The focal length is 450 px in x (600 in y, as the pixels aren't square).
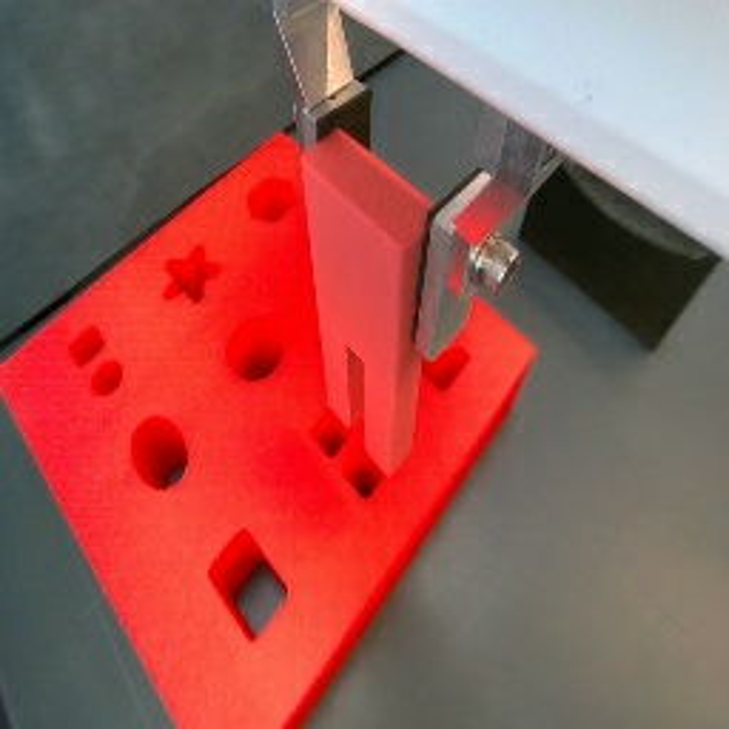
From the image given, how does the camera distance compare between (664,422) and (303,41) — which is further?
(664,422)

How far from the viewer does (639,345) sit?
12.58 inches

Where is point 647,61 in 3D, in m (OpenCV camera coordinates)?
(0.039, -0.030, 0.058)

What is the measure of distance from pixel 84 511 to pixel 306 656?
12.8 cm

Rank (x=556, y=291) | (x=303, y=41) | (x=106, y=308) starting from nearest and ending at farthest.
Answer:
(x=303, y=41) < (x=106, y=308) < (x=556, y=291)

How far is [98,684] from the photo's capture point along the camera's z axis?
0.238 m

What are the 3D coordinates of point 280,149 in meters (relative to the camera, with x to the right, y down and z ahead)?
(-0.057, -0.125, 0.339)

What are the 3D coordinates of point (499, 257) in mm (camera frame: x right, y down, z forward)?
(32, -19, 100)

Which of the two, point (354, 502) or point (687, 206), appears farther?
point (354, 502)

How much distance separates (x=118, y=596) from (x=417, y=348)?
17.3 centimetres

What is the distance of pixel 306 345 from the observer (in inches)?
10.47

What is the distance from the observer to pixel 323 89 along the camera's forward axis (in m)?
0.125

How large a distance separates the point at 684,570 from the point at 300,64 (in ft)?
0.947

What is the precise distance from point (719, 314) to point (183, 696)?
395 millimetres

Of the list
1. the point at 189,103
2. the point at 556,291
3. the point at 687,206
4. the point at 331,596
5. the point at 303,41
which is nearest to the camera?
the point at 687,206

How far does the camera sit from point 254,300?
280mm

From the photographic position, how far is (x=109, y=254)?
0.357 meters

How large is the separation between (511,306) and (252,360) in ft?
0.633

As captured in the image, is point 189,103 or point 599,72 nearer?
point 599,72

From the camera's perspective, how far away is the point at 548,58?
0.066 metres

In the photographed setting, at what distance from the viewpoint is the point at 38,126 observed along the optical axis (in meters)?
0.327

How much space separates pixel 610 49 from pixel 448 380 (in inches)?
8.60

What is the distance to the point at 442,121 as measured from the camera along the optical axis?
0.427 meters
